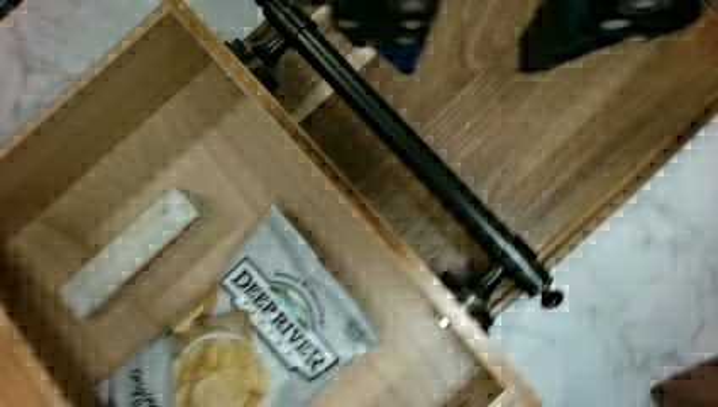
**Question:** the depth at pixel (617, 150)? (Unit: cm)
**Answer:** Relative to the camera, pixel (617, 150) sits at a depth of 41.2 cm.

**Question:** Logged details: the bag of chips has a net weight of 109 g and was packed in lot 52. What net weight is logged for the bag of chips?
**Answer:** The logged net weight of the bag of chips is 109 g.

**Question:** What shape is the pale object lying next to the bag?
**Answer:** A long, narrow rectangular block

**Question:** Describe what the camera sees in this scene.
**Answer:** An open wooden drawer with a dark bar handle on its front is seen from above at an angle. Inside it are a Deep River chips bag and a pale block-like object. A marbled white and grey surface shows around it, and dark gripper parts are at the top edge.

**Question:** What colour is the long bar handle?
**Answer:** Black

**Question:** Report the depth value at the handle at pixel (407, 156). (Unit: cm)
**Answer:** From the viewpoint of this photo, the handle at pixel (407, 156) is 36.0 cm away.

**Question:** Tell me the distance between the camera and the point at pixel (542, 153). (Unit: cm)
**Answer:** The distance from the camera to the point at pixel (542, 153) is 41.8 cm.

